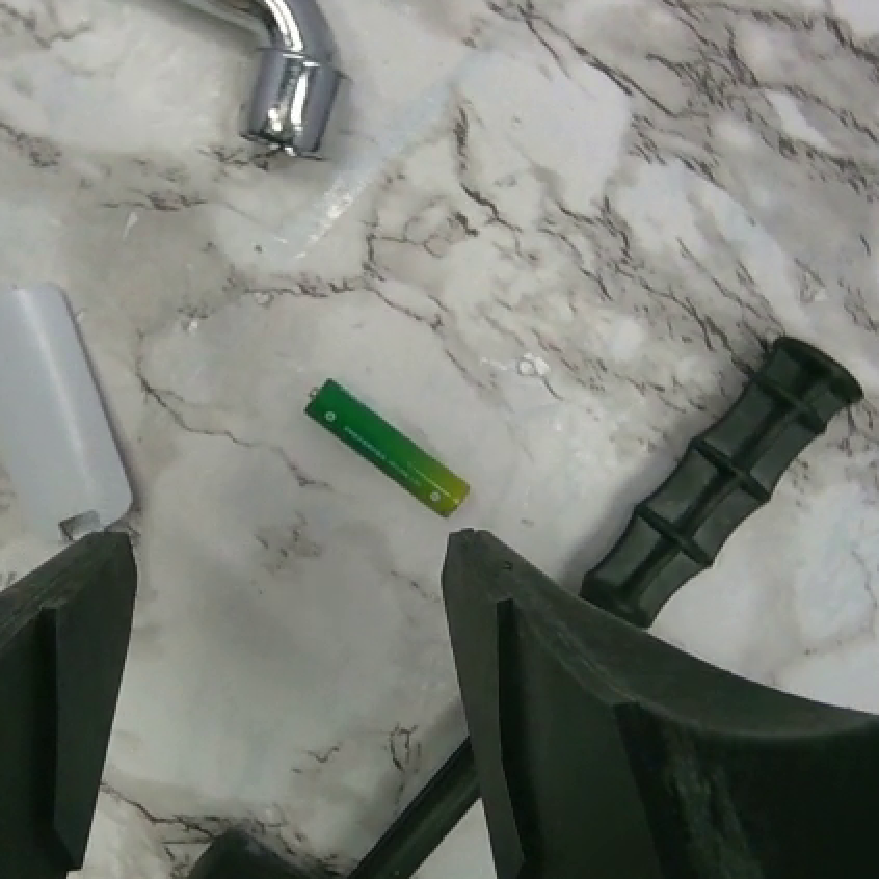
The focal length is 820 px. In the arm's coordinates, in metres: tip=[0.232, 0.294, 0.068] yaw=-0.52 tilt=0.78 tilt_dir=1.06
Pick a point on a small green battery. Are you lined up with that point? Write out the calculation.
Small green battery: at (331, 406)
Going straight down, the gripper lands at: (299, 499)
Gap right in the image ≈ 0.009 m
Gap up in the image ≈ 0.023 m
Image right, in the arm's axes = (cos(yaw), sin(yaw)) = (cos(-0.52), sin(-0.52)) = (0.868, -0.497)
Image up, in the arm's axes = (-sin(yaw), cos(yaw)) = (0.497, 0.868)
Move = gap right × image right + gap up × image up = 0.009 × (0.868, -0.497) + 0.023 × (0.497, 0.868) = (0.019, 0.015) m
Goal = tip + move = (0.232, 0.294) + (0.019, 0.015) = (0.251, 0.309) m
Length of the move = √(0.019² + 0.015²) = 0.024 m
Lined up (within 0.02 m)? 0.024 ≥ 0.02, so no
